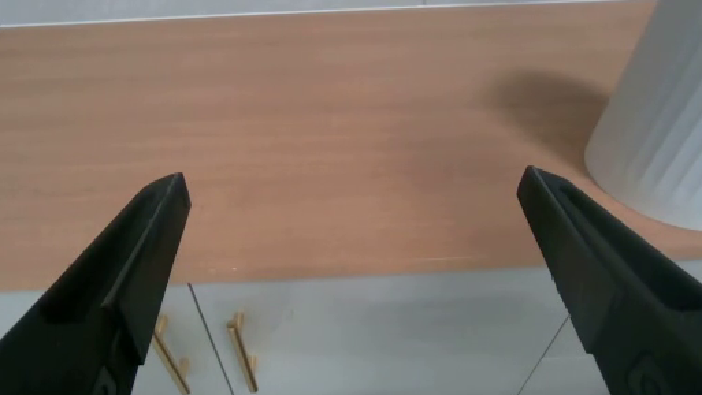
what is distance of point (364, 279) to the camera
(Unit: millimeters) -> ~396 millimeters
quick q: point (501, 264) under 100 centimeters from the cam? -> yes
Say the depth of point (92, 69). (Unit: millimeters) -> ~654 millimeters
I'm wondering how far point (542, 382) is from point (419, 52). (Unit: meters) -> ~0.537 meters
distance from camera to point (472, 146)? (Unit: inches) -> ~21.0 inches
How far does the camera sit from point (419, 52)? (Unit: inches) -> ~28.5 inches
